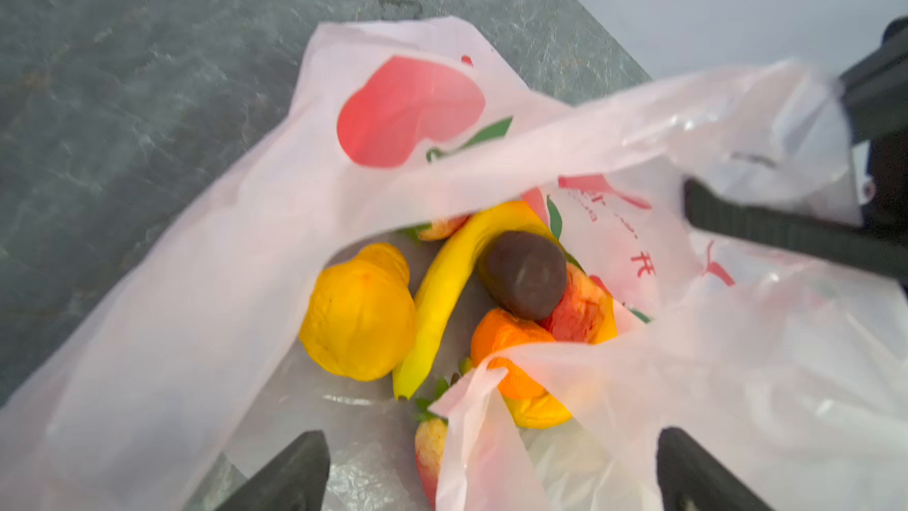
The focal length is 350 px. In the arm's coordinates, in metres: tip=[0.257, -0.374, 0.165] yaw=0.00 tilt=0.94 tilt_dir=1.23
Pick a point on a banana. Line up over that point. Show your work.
Banana: pixel (449, 281)
Spot straight below the gripper: (386, 428)
Offset right in the image ≈ 0.024 m
Offset up in the image ≈ 0.081 m
Image right, in the arm's axes = (cos(yaw), sin(yaw)) = (cos(0.00), sin(0.00)) = (1.000, 0.000)
Image up, in the arm's axes = (-sin(yaw), cos(yaw)) = (0.000, 1.000)
Move = offset right · image right + offset up · image up = 0.024 · (1.000, 0.000) + 0.081 · (0.000, 1.000) = (0.024, 0.081) m
Goal = tip + move = (0.257, -0.374) + (0.024, 0.081) = (0.281, -0.293) m
Distance to move = √(0.024² + 0.081²) = 0.084 m
Lined up before moving (within 0.02 m)? 0.084 ≥ 0.02, so no
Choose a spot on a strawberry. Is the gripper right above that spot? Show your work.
Strawberry: pixel (431, 453)
Spot straight below the gripper: (386, 428)
Offset right in the image ≈ 0.021 m
Offset up in the image ≈ -0.011 m
Image right, in the arm's axes = (cos(yaw), sin(yaw)) = (cos(0.00), sin(0.00)) = (1.000, 0.000)
Image up, in the arm's axes = (-sin(yaw), cos(yaw)) = (0.000, 1.000)
Move = offset right · image right + offset up · image up = 0.021 · (1.000, 0.000) + (-0.011) · (0.000, 1.000) = (0.021, -0.011) m
Goal = tip + move = (0.257, -0.374) + (0.021, -0.011) = (0.278, -0.385) m
Distance to move = √(0.021² + (-0.011)²) = 0.024 m
Lined up (within 0.02 m)? 0.024 ≥ 0.02, so no
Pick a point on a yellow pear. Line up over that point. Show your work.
Yellow pear: pixel (359, 313)
Spot straight below the gripper: (386, 428)
Offset right in the image ≈ -0.030 m
Offset up in the image ≈ 0.049 m
Image right, in the arm's axes = (cos(yaw), sin(yaw)) = (cos(0.00), sin(0.00)) = (1.000, 0.000)
Image up, in the arm's axes = (-sin(yaw), cos(yaw)) = (0.000, 1.000)
Move = offset right · image right + offset up · image up = -0.030 · (1.000, 0.000) + 0.049 · (0.000, 1.000) = (-0.030, 0.049) m
Goal = tip + move = (0.257, -0.374) + (-0.030, 0.049) = (0.227, -0.325) m
Distance to move = √((-0.030)² + 0.049²) = 0.057 m
Lined up before moving (within 0.02 m)? 0.057 ≥ 0.02, so no
